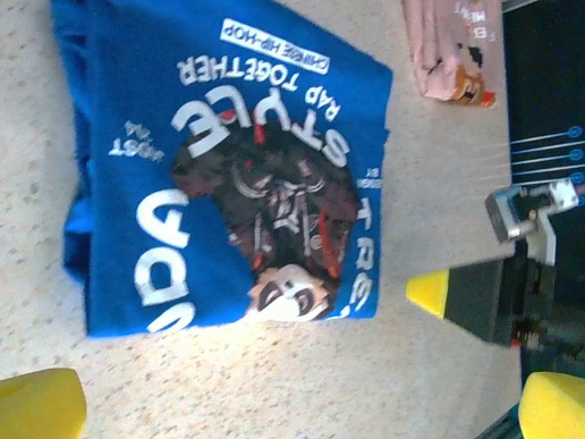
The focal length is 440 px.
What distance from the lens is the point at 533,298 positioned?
0.976 ft

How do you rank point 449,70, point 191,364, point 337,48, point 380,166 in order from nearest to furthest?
point 191,364 < point 337,48 < point 380,166 < point 449,70

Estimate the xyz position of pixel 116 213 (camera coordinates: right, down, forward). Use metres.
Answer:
(-0.087, -0.003, 0.217)

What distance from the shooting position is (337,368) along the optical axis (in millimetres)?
385

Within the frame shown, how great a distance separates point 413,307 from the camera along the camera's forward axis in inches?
18.96

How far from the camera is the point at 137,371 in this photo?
257 millimetres

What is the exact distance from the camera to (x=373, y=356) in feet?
1.392

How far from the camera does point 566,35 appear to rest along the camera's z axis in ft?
2.330

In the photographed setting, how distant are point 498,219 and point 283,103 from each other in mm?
194

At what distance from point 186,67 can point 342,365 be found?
0.908 ft

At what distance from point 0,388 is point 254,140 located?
0.229m

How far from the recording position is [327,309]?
32.7 cm

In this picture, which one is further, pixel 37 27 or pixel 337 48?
pixel 337 48

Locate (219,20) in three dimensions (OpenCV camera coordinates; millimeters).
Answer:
(-45, -121, 273)

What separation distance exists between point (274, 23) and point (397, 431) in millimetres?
396

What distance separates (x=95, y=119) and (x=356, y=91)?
0.710ft

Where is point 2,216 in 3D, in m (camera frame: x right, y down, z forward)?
(-0.142, -0.002, 0.215)

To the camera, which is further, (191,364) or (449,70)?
(449,70)

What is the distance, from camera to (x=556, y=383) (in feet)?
0.266

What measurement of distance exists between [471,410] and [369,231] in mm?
349

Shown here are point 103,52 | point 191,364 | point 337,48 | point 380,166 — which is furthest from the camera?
point 380,166

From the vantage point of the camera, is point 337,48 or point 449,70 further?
point 449,70

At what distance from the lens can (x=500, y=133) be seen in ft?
2.324
